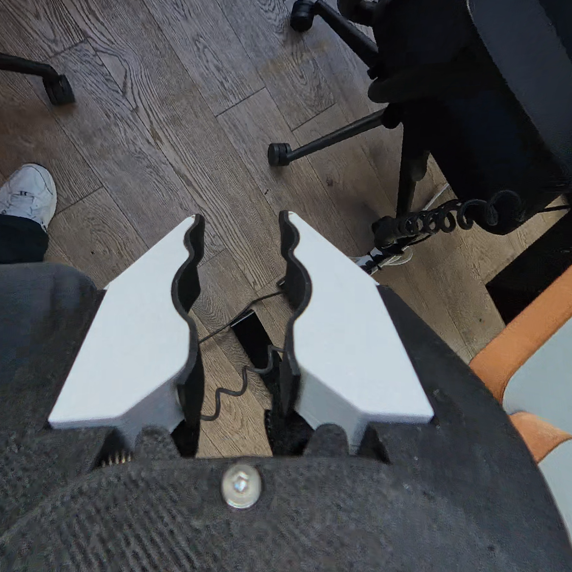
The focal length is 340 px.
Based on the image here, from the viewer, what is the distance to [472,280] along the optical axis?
122.8 cm

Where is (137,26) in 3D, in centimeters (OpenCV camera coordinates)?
(-35.8, -62.6, 72.2)

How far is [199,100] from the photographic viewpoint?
806mm

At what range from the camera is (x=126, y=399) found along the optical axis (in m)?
0.07

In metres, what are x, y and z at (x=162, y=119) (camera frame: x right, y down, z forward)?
(-0.312, -0.416, 0.781)

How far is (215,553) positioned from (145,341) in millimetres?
43

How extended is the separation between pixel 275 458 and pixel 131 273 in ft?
0.21

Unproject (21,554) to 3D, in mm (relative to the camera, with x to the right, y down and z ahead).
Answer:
(-34, 34, 44)

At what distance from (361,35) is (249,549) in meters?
0.99

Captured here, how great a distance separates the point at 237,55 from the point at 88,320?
964 mm

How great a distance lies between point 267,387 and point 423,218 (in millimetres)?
609

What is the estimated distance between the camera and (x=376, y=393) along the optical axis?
0.07m

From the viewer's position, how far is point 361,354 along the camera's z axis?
8.0 cm

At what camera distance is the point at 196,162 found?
831 mm

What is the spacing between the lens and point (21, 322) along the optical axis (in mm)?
219

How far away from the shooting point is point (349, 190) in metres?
1.00

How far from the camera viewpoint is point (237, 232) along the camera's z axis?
90.4 cm
